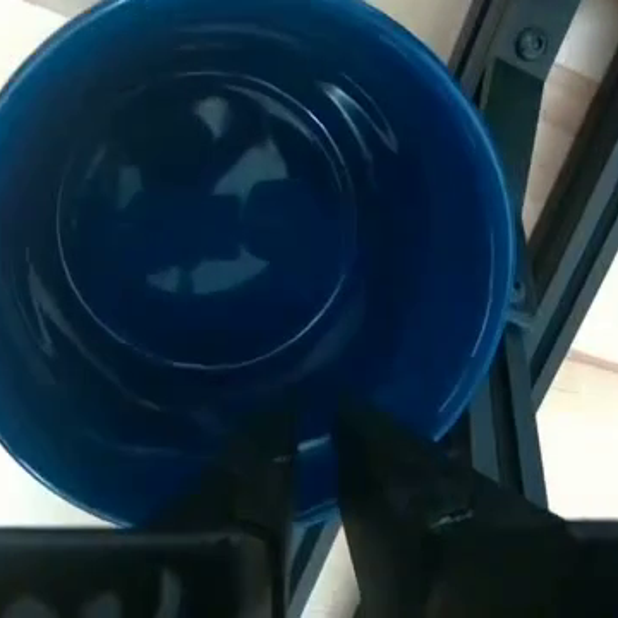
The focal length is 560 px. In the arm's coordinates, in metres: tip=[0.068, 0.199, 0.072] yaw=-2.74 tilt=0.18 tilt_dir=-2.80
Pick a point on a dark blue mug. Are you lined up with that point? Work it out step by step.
Dark blue mug: pixel (227, 237)
Going straight down, the gripper lands at: (258, 302)
Gap right in the picture ≈ -0.008 m
Gap up in the picture ≈ 0.019 m
Picture right, in the arm's axes = (cos(yaw), sin(yaw)) = (cos(-2.74), sin(-2.74)) = (-0.920, -0.391)
Picture up, in the arm's axes = (-sin(yaw), cos(yaw)) = (0.391, -0.920)
Move = gap right × picture right + gap up × picture up = -0.008 × (-0.920, -0.391) + 0.019 × (0.391, -0.920) = (0.015, -0.014) m
Goal = tip + move = (0.068, 0.199) + (0.015, -0.014) = (0.083, 0.185) m
Length of the move = √(0.015² + (-0.014)²) = 0.021 m
Lined up (within 0.02 m)? 0.021 ≥ 0.02, so no
